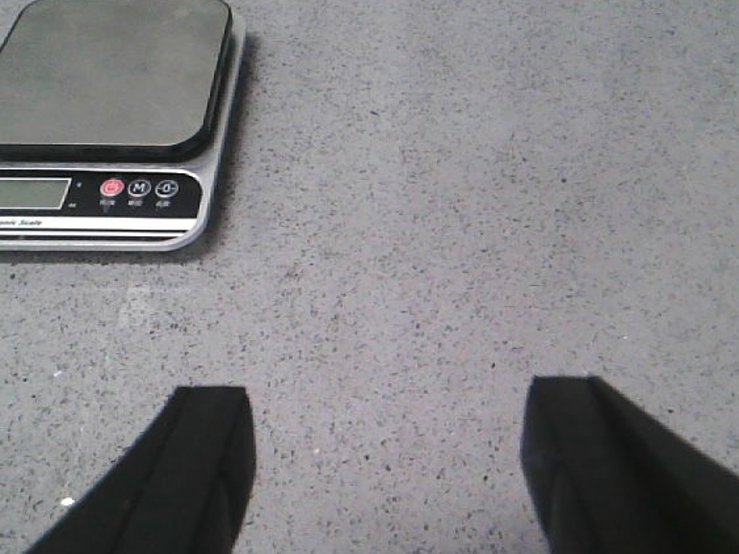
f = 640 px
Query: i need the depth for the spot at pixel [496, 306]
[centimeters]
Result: about 33.1 cm
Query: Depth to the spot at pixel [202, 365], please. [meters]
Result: about 0.313 m
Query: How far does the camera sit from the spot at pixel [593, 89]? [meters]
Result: about 0.424 m
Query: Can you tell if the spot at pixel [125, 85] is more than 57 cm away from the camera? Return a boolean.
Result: false
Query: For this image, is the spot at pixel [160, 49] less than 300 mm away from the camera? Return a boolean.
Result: false
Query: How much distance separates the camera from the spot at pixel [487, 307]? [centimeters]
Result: about 33.0 cm
